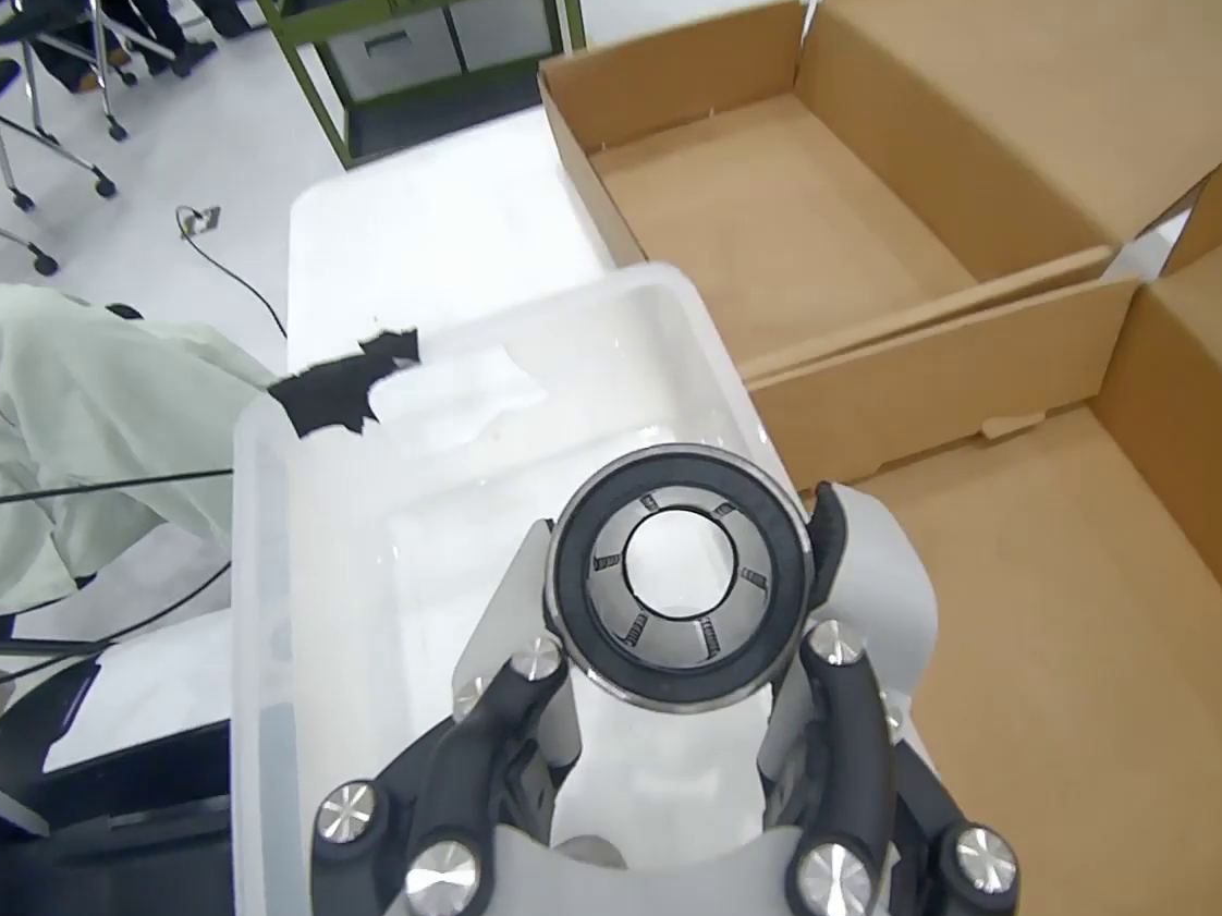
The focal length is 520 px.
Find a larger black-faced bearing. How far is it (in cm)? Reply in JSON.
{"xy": [662, 652], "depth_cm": 10.0}
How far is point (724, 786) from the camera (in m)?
0.221
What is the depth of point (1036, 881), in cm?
19.1
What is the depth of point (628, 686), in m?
0.095
